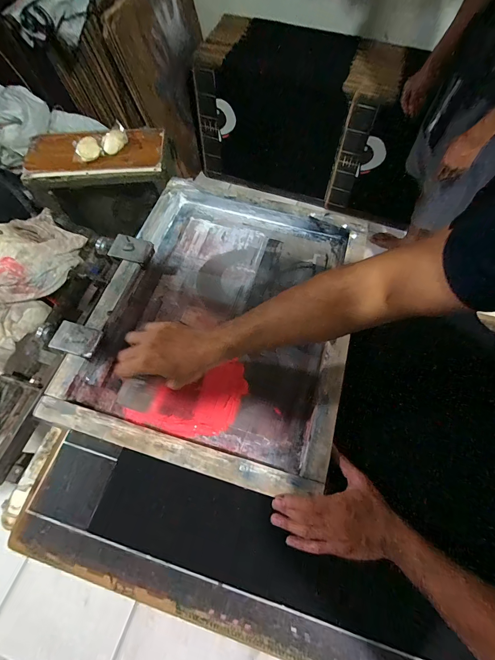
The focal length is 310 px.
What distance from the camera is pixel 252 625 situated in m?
0.447

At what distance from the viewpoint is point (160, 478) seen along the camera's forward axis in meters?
0.531

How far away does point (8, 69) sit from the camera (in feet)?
4.036

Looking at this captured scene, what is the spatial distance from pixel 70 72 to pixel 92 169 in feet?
1.863

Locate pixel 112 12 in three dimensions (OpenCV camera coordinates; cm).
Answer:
(-47.6, -112.7, 105.7)

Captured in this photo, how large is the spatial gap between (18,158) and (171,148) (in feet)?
2.028

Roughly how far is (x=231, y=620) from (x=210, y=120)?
178.8 cm

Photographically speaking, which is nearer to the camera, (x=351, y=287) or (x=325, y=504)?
(x=351, y=287)

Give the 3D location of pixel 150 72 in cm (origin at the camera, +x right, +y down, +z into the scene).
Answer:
(-41.0, -109.6, 127.6)

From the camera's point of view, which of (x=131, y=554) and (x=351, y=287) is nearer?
(x=351, y=287)

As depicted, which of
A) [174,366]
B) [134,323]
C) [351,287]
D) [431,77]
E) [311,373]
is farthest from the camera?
[431,77]

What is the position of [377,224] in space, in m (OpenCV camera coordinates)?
(0.709, -0.576, 1.647)

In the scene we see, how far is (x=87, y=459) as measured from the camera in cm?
53.2

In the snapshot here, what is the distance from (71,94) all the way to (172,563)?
1.716 meters

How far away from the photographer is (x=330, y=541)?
45.1 centimetres

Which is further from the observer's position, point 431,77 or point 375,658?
point 431,77

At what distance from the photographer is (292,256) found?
2.241 ft

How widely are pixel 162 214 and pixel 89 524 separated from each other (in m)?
0.586

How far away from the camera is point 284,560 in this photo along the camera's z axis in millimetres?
485

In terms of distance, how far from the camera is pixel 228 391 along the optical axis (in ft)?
1.850

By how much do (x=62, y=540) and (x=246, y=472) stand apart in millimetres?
281

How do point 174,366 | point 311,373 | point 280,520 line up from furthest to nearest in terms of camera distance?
point 311,373
point 280,520
point 174,366

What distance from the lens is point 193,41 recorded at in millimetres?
1384
